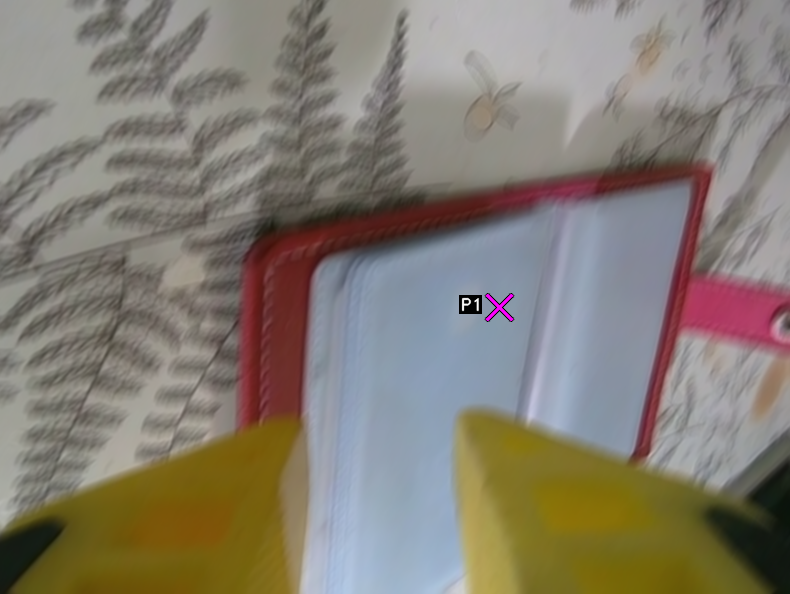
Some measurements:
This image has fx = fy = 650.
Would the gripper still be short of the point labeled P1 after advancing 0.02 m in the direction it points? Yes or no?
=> Yes.
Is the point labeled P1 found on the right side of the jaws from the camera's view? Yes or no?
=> Yes.
